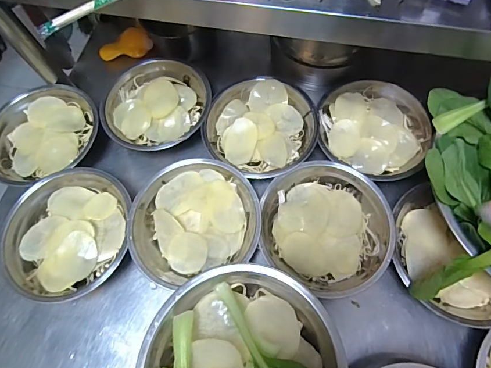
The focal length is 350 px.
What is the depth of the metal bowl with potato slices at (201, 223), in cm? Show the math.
Edge pixels: (128, 222), (261, 222)
Physical span ≈ 20.7 cm
Span in the image = 261 − 128 = 133 px
Distance from the camera = focal length × physical span ÷ span in the image = 350 × 20.7 ÷ 133 = 54.5 cm
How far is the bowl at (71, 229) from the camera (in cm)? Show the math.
Edge pixels: (68, 169), (67, 300)
Physical span ≈ 20.1 cm
Span in the image = √((68 − 67)² + (300 − 169)²) = 131 px
Distance from the camera = focal length × physical span ÷ span in the image = 350 × 20.1 ÷ 131 = 53.7 cm
